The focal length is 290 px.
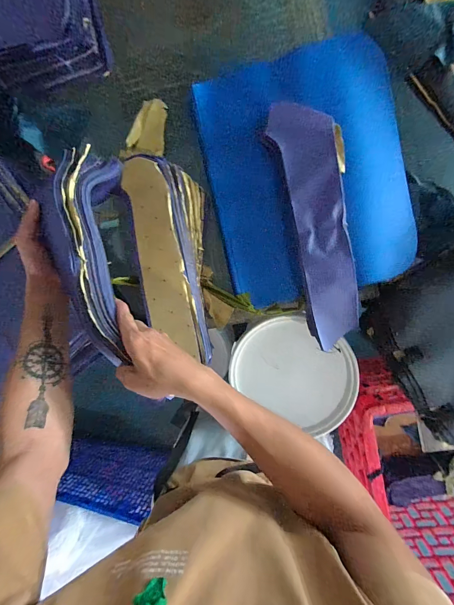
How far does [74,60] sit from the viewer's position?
25.28 inches

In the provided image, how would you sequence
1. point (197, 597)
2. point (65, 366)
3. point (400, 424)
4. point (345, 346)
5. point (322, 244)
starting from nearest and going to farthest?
point (197, 597) < point (65, 366) < point (322, 244) < point (345, 346) < point (400, 424)

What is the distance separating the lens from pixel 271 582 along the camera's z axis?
24.1 centimetres

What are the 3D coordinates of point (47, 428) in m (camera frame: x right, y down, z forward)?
(-0.227, 0.159, 0.366)

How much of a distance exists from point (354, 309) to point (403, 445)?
1.069m

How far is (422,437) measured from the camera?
639 mm

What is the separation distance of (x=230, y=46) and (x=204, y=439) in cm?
88.1

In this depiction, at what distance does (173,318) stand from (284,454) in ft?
1.050

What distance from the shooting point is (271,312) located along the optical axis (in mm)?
587

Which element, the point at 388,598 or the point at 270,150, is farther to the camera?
the point at 270,150

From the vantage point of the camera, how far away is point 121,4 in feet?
2.064

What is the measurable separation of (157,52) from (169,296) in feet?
1.934

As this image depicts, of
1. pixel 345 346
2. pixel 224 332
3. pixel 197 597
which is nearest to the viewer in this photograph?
pixel 197 597

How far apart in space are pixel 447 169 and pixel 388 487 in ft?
4.056

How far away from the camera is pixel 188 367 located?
361 mm

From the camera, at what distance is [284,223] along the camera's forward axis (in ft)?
1.857

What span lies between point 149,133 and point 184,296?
38.9 centimetres

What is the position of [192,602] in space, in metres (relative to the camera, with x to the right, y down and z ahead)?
(-0.026, 0.225, 0.218)

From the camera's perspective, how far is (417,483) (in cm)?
119.5

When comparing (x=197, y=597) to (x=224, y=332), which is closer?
(x=197, y=597)

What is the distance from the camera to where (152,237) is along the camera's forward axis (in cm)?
55.8

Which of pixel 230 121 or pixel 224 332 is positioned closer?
pixel 230 121

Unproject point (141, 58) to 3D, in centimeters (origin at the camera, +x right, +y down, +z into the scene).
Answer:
(-19.9, -57.1, 68.1)
